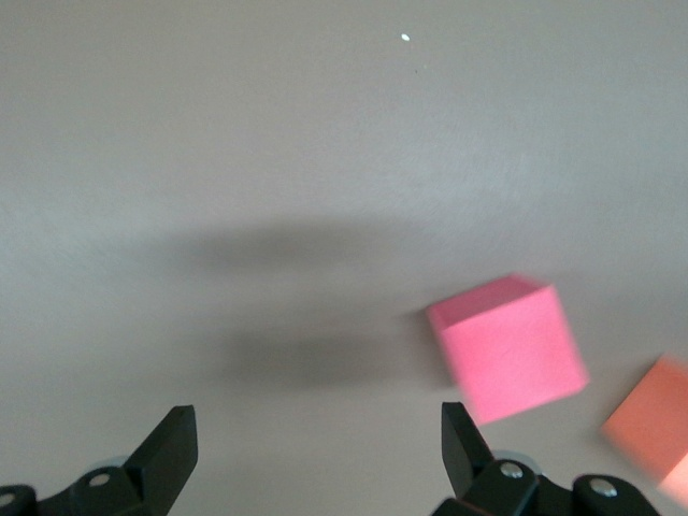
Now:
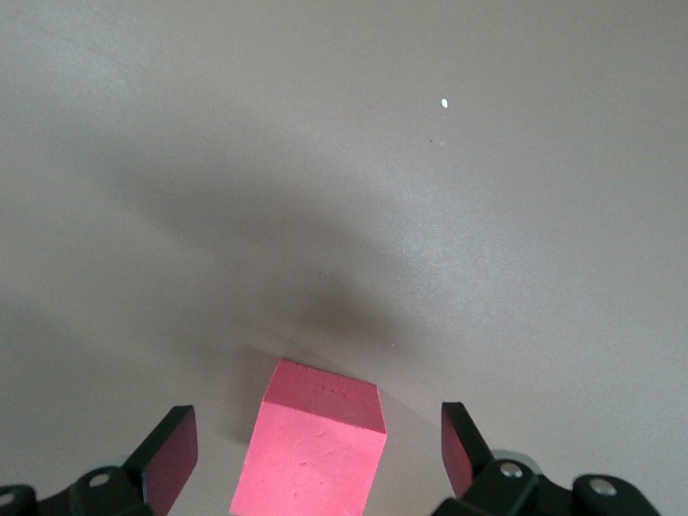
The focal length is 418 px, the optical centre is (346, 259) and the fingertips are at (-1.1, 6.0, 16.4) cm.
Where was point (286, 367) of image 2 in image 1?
[439, 305]
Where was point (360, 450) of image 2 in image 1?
[540, 312]
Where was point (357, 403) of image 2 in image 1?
[509, 289]
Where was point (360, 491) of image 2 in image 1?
[563, 340]
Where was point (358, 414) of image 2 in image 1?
[516, 292]
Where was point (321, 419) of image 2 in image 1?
[494, 312]
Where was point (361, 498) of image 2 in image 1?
[567, 344]
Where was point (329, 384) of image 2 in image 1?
[477, 294]
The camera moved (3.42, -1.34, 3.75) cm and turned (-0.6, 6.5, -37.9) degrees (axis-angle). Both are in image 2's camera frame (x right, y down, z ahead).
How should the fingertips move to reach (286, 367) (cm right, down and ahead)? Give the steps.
In image 1: (439, 305)
Lens distortion: small
With the camera's turn undone = (439, 305) rotated by (0.6, -6.5, 37.9) degrees = (348, 332)
Disparity in x = 348 - 286 = 62 px
Pixels from centre = 348 - 346 = 2 px
Depth = (focal length × move right - pixels from centre × move ahead) / disparity = (418 × 3.42 - 2 × 3.75) / 62 = (1429.56 - 7.5) / 62 = 1422.06 / 62 = 22.9 cm
Right of the camera = (x - centre x) × depth / focal length = (286 - 346) × 22.9 / 418 = -3.3 cm
Down from the camera = (y - centre y) × depth / focal length = (367 - 259) × 22.9 / 418 = 5.9 cm
Offset = (right, down, depth) - fingertips = (-3.3, 5.9, 22.9) - (-1.1, 6.0, 16.4) = (-2.2, -0.1, 6.5) cm
Between the fingers? no
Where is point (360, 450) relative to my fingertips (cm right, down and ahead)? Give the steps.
In image 1: (540, 312)
Lens distortion: small
With the camera's turn undone = (540, 312) rotated by (0.6, -6.5, 37.9) degrees = (420, 395)
Disparity in x = 420 - 360 = 60 px
Pixels from centre = 420 - 346 = 74 px
Depth = (focal length × move right - pixels from centre × move ahead) / disparity = (418 × 3.42 - 74 × 3.75) / 60 = (1429.56 - 277.5) / 60 = 1152.06 / 60 = 19.2 cm
Right of the camera = (x - centre x) × depth / focal length = (360 - 346) × 19.2 / 418 = 0.6 cm
Down from the camera = (y - centre y) × depth / focal length = (450 - 259) × 19.2 / 418 = 8.8 cm
Offset = (right, down, depth) - fingertips = (0.6, 8.8, 19.2) - (-1.1, 6.0, 16.4) = (1.7, 2.8, 2.8) cm
Between the fingers? no
